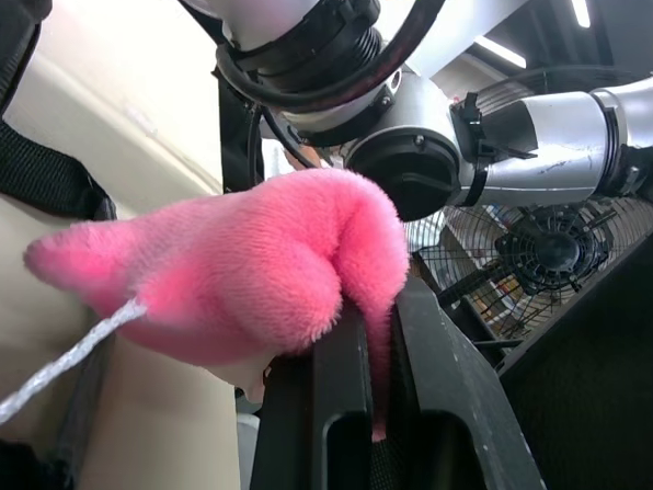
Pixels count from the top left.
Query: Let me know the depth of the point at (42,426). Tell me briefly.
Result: About 10.7 cm from the camera.
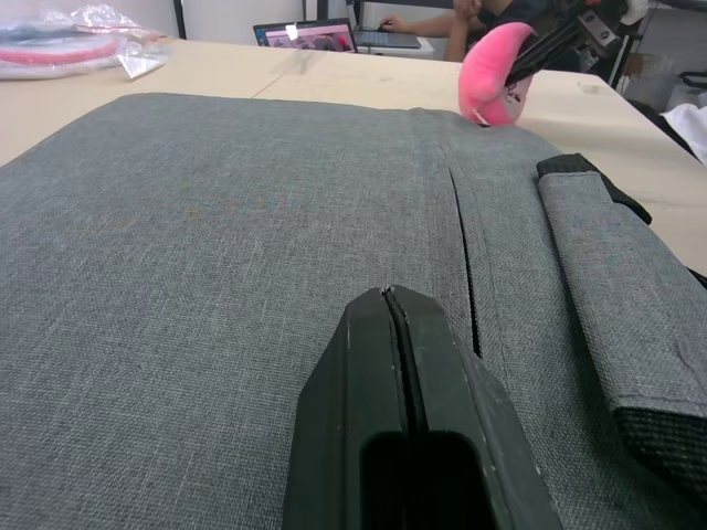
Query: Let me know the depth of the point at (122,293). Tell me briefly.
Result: About 11.7 cm from the camera.
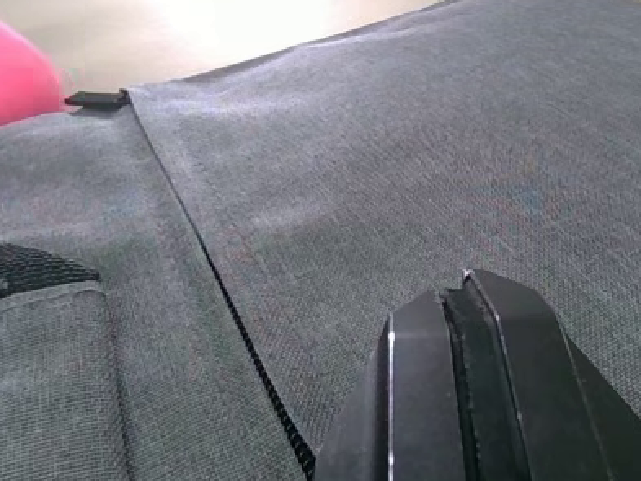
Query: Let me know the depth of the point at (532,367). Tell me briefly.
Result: About 6.2 cm from the camera.
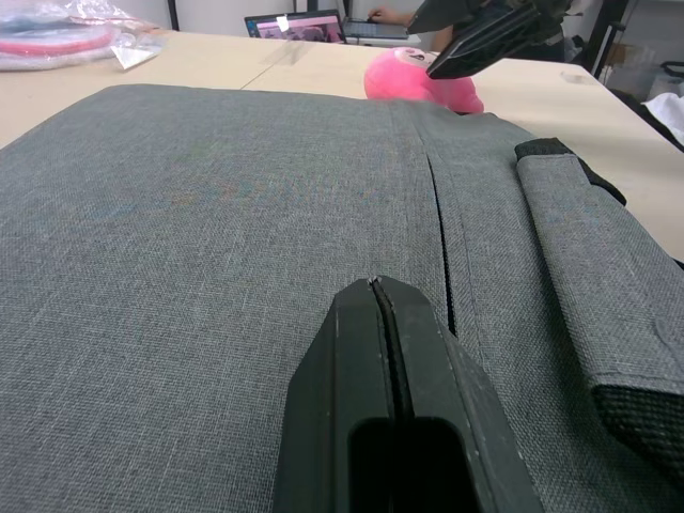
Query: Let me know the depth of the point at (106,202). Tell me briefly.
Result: About 14.1 cm from the camera.
